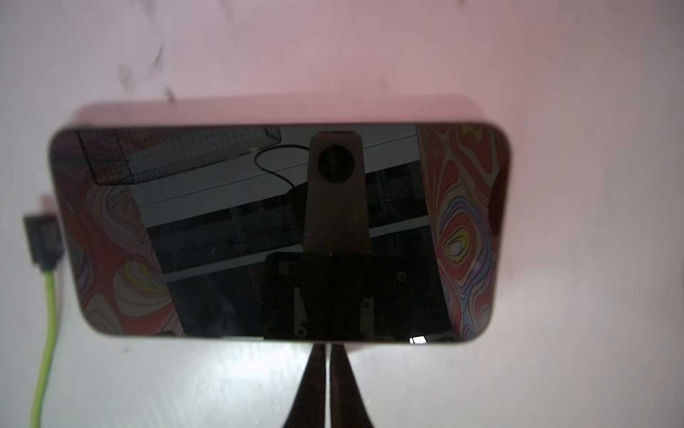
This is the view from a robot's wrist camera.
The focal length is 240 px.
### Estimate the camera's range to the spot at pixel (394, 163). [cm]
7.9

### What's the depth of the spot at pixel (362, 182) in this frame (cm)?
8.0

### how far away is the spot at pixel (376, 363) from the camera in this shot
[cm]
10.0

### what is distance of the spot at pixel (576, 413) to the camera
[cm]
10.2

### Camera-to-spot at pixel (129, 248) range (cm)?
8.6

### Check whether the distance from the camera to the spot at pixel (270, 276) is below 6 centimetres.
no

